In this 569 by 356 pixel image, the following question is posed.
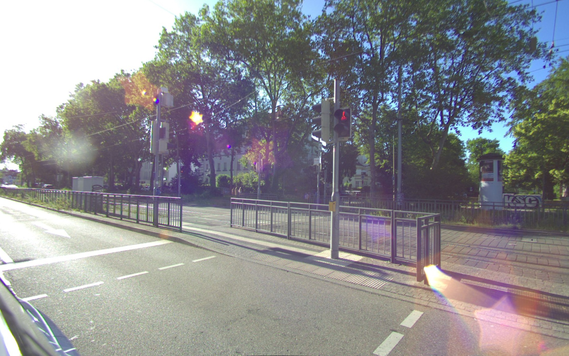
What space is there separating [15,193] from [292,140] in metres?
26.2

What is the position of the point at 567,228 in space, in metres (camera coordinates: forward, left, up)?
(10.05, -9.79, -1.71)

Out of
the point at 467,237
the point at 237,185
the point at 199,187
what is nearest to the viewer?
the point at 467,237

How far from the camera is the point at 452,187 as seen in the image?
22.1 meters

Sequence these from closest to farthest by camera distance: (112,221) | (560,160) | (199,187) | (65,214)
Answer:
(112,221) → (65,214) → (560,160) → (199,187)

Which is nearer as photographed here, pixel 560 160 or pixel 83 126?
pixel 560 160

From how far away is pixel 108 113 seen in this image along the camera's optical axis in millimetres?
42932

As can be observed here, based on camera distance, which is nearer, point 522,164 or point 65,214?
point 65,214

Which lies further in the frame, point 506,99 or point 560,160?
point 560,160

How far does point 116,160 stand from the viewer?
184 feet

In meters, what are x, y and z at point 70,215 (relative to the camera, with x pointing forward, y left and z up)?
(13.62, 9.68, -1.72)

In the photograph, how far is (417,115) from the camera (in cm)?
2372

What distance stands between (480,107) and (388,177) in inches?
934

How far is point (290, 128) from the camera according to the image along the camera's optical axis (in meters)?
32.9

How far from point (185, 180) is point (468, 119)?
35067 mm

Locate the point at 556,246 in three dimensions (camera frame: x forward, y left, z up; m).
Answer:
(7.16, -6.71, -1.64)

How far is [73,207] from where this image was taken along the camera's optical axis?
15300 mm

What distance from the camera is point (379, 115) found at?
90.7ft

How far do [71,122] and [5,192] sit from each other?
15241 mm

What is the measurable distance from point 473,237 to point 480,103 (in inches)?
561

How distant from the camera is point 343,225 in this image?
10985 mm

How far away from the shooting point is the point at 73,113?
4465 cm

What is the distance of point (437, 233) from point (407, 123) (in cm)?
1770
